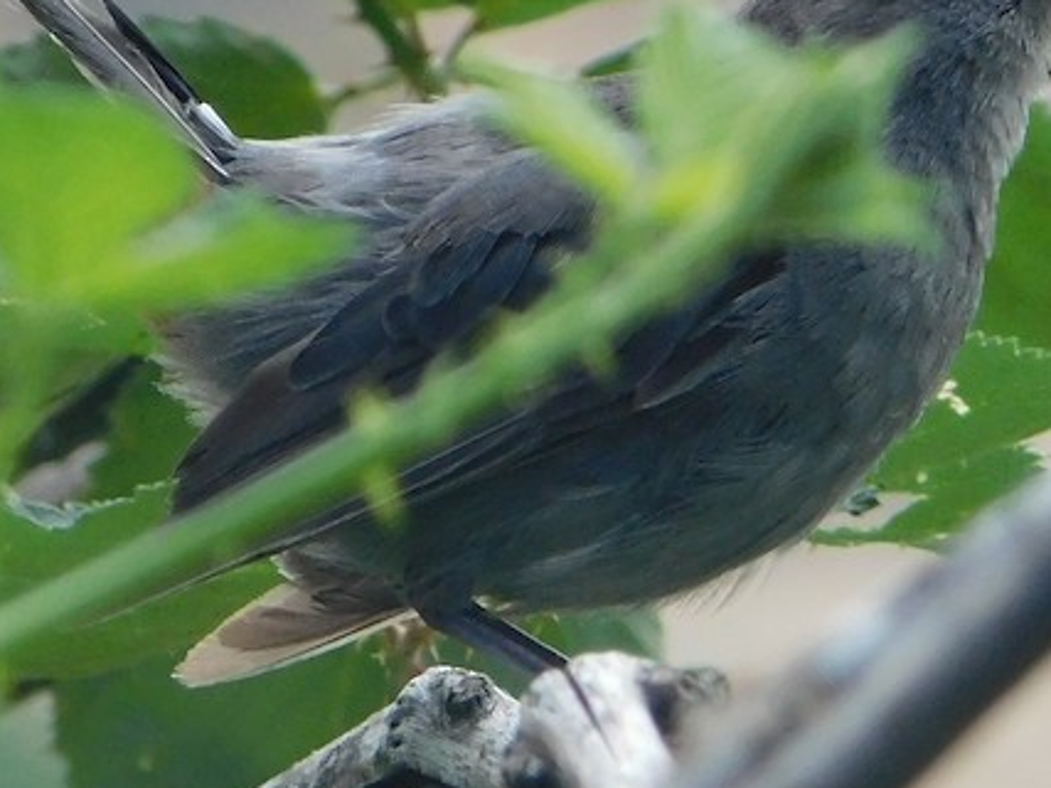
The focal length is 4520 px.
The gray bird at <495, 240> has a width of 0.065 metres.
